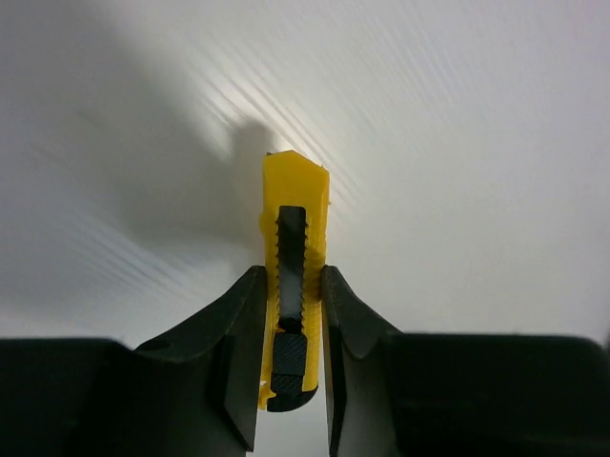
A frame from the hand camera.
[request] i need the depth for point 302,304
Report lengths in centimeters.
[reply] 14.4 cm
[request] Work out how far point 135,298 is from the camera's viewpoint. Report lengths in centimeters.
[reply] 15.1 cm
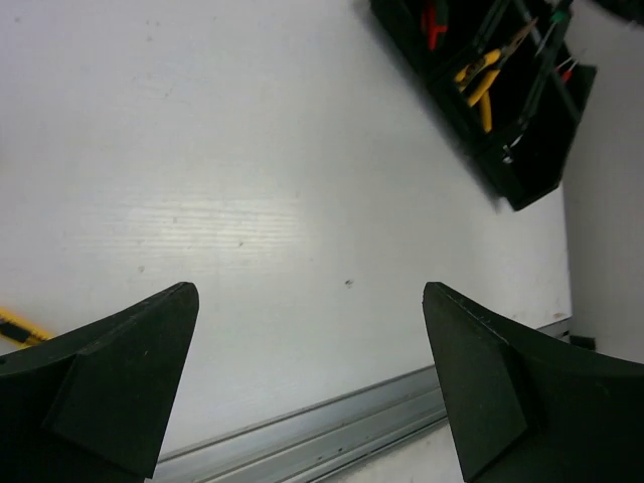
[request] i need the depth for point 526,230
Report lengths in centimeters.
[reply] 64.7 cm
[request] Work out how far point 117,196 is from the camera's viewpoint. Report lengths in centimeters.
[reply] 29.1 cm
